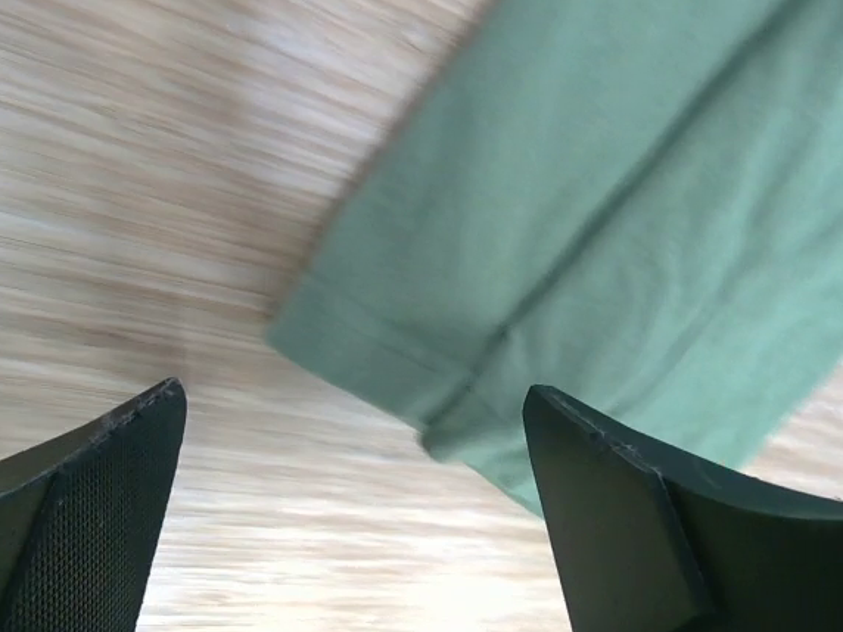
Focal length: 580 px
The depth at the green cloth located at <599, 217> is 0.174 metres.
For the fingers to line up with the green cloth located at <599, 217>, the hand should shift 0.072 metres to the right.
